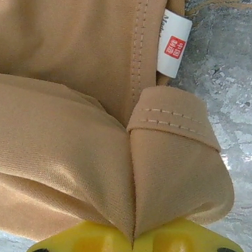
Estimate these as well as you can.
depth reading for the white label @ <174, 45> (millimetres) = 121
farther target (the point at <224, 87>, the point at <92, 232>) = point at <224, 87>
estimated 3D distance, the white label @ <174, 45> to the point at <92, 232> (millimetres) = 86
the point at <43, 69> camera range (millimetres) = 144
